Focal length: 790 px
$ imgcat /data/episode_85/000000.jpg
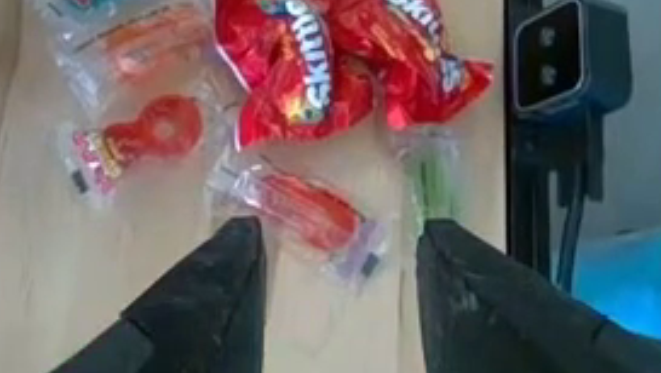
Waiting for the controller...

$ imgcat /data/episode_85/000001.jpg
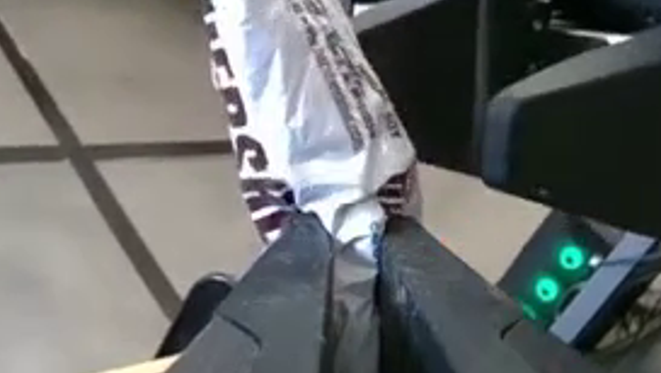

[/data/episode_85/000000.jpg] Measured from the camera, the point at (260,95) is 316 mm away.
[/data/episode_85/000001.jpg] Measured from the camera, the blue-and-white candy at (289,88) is 97 mm away.
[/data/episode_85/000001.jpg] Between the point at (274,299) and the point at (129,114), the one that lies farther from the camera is the point at (129,114).
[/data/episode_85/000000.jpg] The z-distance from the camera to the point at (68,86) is 301 mm.
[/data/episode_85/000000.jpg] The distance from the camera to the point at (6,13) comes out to 297 mm.
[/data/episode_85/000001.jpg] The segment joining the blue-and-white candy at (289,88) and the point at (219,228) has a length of 2209 mm.
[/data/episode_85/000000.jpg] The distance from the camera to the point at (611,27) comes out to 336 mm.
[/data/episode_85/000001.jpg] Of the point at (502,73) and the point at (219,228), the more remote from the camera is the point at (219,228).
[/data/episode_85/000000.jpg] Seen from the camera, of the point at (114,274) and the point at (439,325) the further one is the point at (114,274).
